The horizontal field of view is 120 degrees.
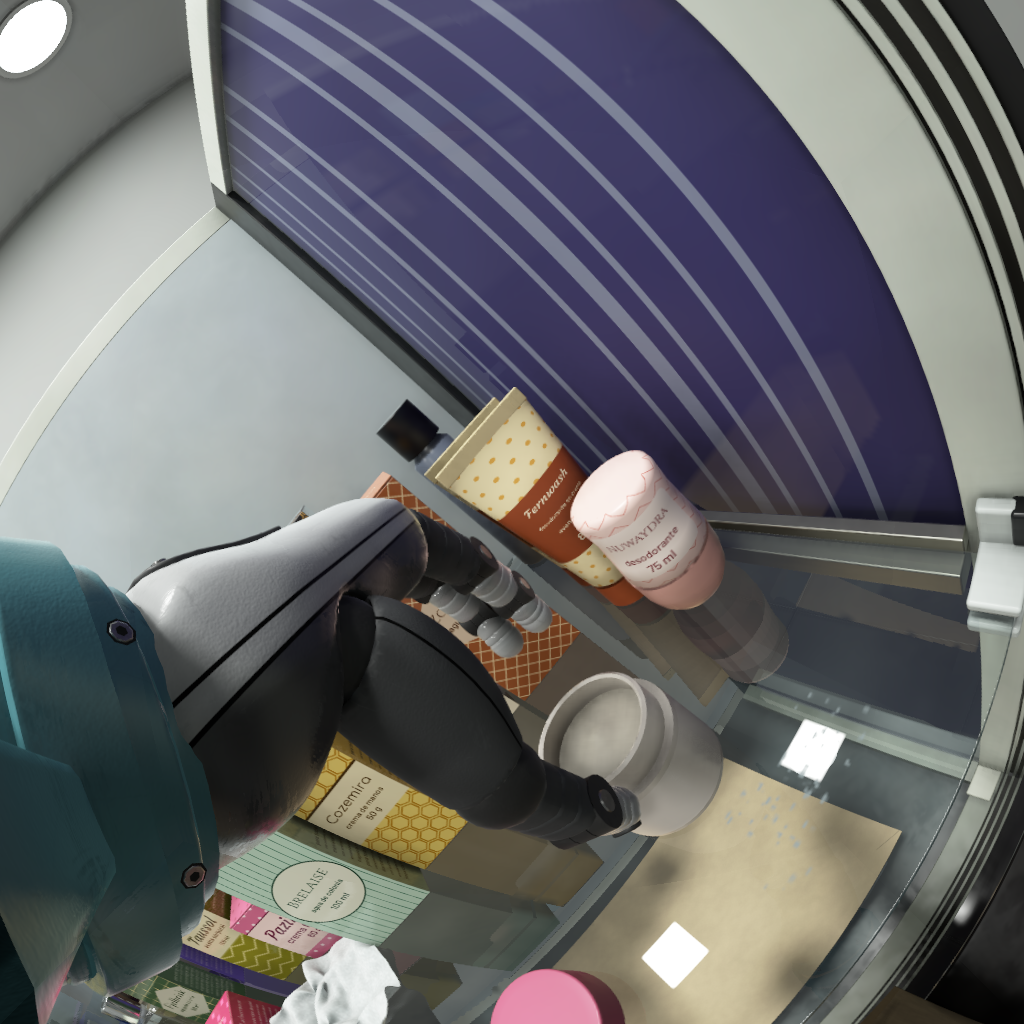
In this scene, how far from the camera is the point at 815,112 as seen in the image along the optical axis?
0.245ft

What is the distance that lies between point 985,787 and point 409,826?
52.3cm

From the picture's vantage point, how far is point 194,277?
1.099 feet

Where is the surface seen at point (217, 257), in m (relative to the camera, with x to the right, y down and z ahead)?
(-0.266, -0.230, 0.342)

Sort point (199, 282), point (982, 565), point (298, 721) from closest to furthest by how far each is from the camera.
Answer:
point (298, 721)
point (982, 565)
point (199, 282)

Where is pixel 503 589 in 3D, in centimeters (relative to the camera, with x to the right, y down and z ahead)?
(-0.3, 2.9, 18.0)

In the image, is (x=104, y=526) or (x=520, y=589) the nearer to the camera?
(x=520, y=589)

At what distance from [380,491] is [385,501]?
0.454 feet

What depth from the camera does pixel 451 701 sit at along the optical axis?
82 mm

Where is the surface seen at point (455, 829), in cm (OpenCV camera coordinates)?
(-3.5, 19.7, 25.6)

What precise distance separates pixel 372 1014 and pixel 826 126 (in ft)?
1.394

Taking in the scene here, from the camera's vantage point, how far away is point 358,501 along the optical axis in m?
0.125

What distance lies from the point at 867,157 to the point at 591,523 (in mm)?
182

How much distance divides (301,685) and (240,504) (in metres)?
0.367

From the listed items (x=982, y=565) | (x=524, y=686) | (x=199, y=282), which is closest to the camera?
(x=982, y=565)

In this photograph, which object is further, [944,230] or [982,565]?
[982,565]

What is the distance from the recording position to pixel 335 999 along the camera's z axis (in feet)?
0.613

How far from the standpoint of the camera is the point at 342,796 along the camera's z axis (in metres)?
0.228

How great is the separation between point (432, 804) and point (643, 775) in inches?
6.22

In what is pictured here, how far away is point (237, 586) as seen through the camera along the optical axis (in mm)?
64

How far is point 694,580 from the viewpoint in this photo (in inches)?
9.04

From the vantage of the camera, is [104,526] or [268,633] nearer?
[268,633]

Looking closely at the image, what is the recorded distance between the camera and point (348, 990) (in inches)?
7.72
